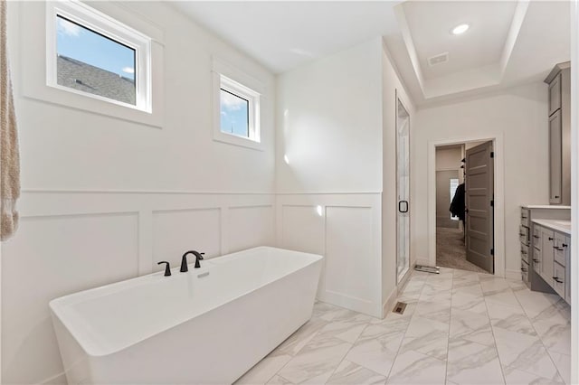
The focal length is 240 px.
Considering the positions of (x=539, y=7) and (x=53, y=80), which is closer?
(x=53, y=80)

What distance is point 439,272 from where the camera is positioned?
362cm

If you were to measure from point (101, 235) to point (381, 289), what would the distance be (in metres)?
2.29

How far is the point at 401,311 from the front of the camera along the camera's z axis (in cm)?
242

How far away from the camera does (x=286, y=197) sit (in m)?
2.95

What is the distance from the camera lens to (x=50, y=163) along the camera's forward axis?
4.55 feet

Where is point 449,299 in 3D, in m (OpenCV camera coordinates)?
(1.77, 1.19, 2.68)

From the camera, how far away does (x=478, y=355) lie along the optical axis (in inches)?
68.7

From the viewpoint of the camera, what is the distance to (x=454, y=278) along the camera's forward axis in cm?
335

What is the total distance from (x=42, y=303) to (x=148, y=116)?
131cm

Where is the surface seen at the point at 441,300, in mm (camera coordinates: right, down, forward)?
(1672, 1186, 2658)

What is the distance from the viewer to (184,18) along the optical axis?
2061 mm

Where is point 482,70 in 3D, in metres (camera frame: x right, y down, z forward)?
(2.66, -1.68, 3.34)

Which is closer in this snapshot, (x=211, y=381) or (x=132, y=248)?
(x=211, y=381)

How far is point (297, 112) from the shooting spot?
286 centimetres

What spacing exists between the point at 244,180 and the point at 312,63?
5.01ft

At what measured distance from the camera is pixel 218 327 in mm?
1293

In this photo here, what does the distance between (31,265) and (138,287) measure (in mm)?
544

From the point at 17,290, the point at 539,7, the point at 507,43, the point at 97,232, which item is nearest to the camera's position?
the point at 17,290

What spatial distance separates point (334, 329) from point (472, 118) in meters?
3.60

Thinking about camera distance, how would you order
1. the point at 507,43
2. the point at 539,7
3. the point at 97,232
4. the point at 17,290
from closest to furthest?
the point at 17,290 → the point at 97,232 → the point at 539,7 → the point at 507,43

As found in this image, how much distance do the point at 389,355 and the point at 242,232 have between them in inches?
65.6

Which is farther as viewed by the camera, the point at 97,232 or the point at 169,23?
the point at 169,23
